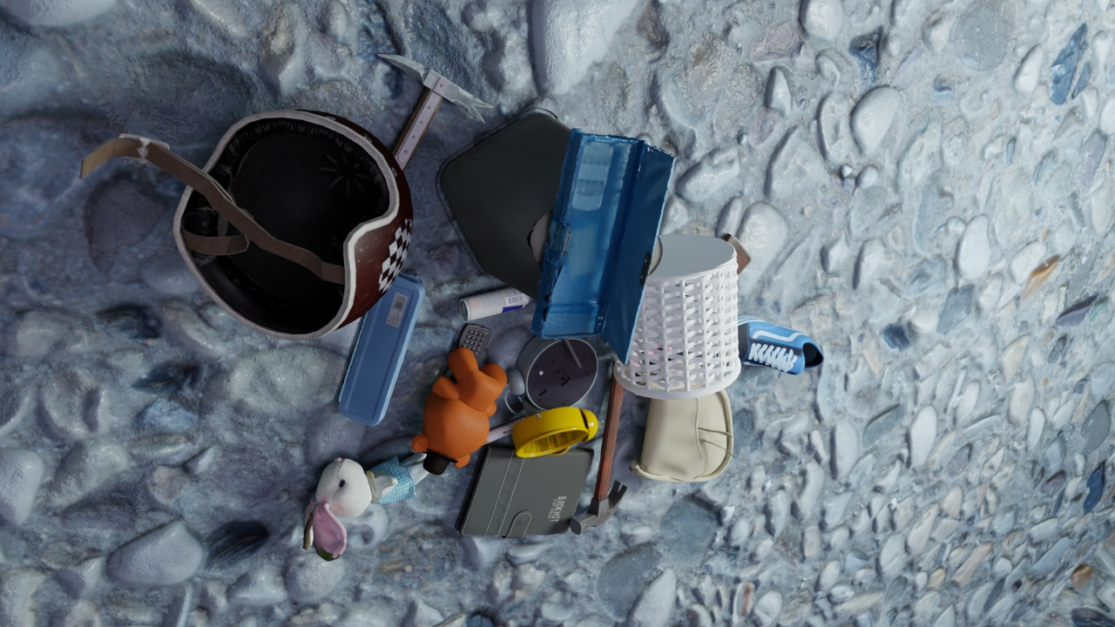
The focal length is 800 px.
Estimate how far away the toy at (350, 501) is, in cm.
109.9
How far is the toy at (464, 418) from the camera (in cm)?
111.1
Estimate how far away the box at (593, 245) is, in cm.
84.3
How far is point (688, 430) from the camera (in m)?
1.271
